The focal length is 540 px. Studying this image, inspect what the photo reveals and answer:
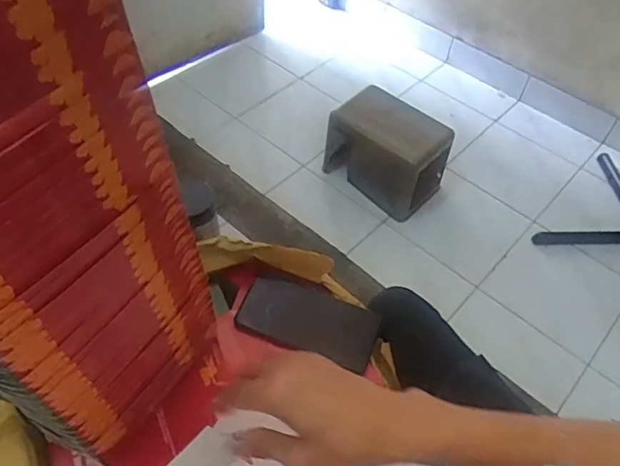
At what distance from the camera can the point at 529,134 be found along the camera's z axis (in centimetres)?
171.2

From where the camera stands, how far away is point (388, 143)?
4.382 ft

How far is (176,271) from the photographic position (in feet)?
1.564

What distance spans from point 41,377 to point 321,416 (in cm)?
20.3

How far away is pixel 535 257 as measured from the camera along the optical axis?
140.3 centimetres

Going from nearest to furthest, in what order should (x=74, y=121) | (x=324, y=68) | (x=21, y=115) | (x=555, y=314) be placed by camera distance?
(x=21, y=115), (x=74, y=121), (x=555, y=314), (x=324, y=68)

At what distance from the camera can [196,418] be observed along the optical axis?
0.572 m

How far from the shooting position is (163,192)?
40.9 cm

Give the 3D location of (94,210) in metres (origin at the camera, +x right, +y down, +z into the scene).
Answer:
(-0.145, -0.015, 0.360)

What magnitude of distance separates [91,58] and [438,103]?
1.634 metres

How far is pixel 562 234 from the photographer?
143.3 centimetres

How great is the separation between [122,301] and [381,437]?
0.227 metres

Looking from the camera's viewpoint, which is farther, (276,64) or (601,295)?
(276,64)

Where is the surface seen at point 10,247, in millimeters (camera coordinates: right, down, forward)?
(-179, 9, 320)

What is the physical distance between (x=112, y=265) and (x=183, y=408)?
0.248m

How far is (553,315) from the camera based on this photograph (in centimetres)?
131.2

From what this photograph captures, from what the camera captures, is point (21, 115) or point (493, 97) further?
point (493, 97)

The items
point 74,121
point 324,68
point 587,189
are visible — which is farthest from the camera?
point 324,68

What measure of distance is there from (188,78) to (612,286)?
1.442 m

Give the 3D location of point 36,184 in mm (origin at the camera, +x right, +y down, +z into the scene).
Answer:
(-162, -29, 316)

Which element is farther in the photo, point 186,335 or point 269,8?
point 269,8

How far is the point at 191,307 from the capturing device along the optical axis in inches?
20.91

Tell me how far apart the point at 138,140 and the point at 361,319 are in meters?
0.376
